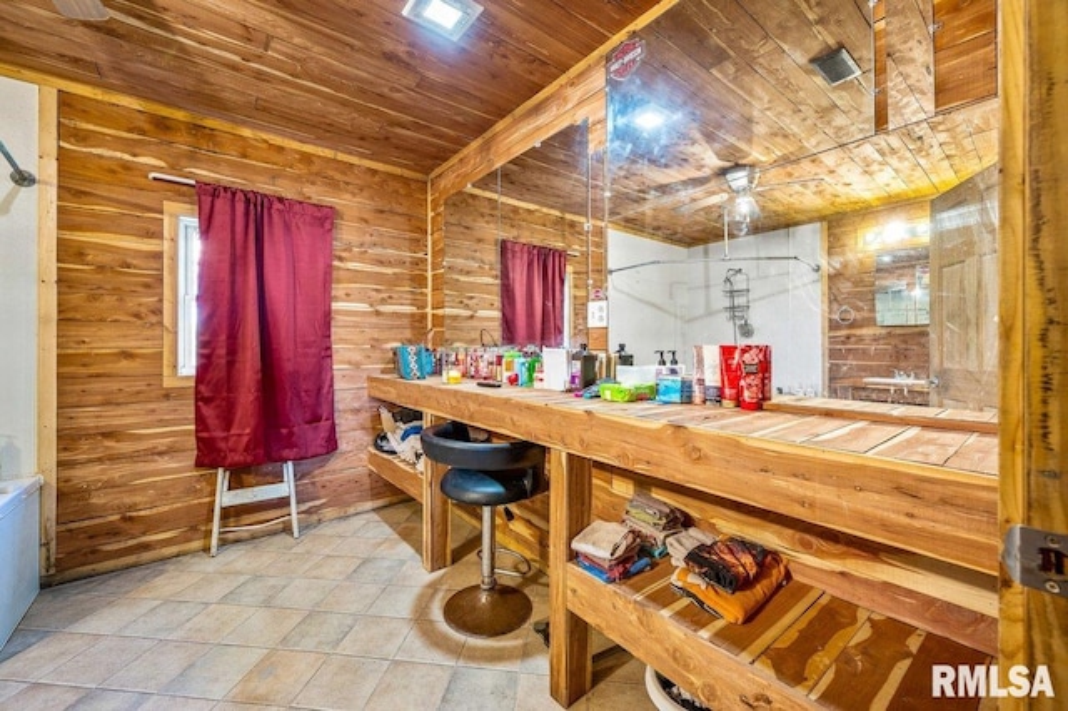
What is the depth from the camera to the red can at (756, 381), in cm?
123.3
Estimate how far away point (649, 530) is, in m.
1.37
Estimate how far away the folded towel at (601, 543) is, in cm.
126.7
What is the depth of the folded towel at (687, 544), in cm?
126.1
